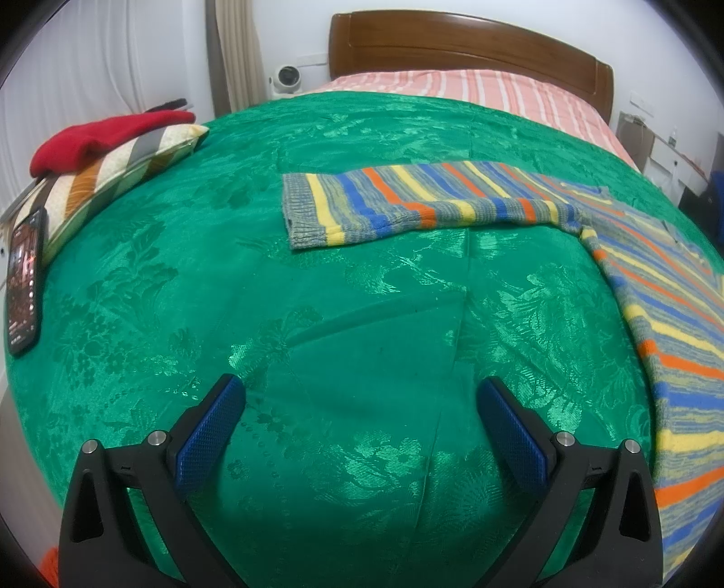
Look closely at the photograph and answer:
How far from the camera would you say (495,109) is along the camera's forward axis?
75.0 cm

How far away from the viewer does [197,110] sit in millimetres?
1494

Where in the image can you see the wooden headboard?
[471,54]

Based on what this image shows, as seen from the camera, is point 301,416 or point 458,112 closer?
point 301,416

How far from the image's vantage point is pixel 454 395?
0.10 meters

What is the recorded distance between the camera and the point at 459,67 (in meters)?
1.12

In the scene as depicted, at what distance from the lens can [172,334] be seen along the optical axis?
4.73 inches

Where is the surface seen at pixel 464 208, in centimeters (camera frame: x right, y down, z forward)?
(7.4, -6.5, 18.4)

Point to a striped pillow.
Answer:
[104,181]

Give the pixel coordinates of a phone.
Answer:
[25, 281]

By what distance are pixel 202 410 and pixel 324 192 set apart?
0.599 feet

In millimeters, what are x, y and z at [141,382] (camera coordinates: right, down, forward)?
(-106, 40, 99)

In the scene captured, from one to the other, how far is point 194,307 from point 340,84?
1672mm

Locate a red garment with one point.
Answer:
(100, 140)

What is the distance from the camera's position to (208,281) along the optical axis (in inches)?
5.78

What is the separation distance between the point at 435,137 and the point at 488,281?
30.6 centimetres

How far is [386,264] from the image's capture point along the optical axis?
6.14 inches

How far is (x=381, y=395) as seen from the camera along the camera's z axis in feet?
0.34

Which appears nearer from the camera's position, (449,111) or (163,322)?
(163,322)

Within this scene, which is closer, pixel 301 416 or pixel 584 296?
pixel 301 416

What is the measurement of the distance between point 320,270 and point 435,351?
0.248ft
